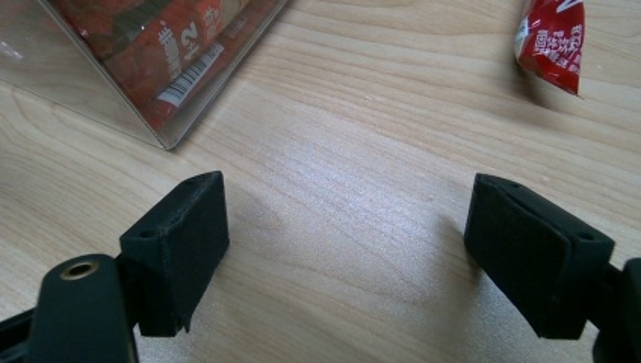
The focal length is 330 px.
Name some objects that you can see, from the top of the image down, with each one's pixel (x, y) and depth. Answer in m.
- red snack packet: [236, 34], 0.124 m
- red snack packet: [173, 41], 0.097 m
- red snack packet: [548, 43], 0.118 m
- clear plastic box: [144, 70], 0.092 m

